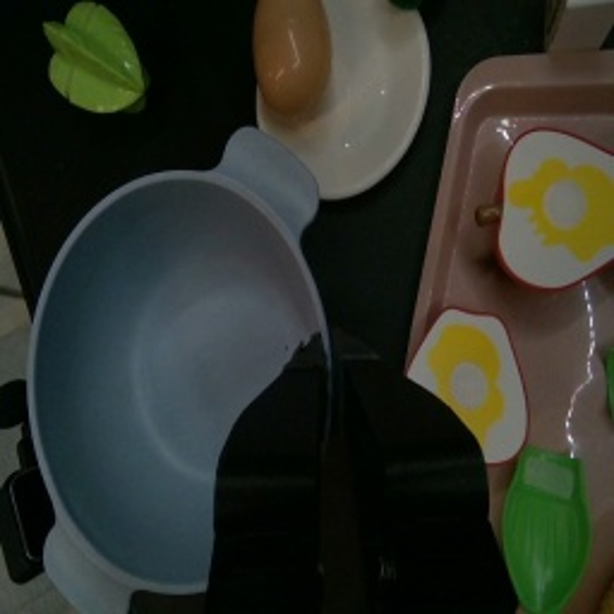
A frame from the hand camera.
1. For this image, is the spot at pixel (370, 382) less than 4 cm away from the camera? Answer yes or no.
No.
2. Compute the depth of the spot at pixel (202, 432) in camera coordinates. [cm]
16.2
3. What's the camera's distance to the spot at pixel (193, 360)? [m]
0.162
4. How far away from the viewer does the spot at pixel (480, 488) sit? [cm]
7.1
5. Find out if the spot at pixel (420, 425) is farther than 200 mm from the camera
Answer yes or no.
No.
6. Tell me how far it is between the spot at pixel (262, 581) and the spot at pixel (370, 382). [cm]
4.7
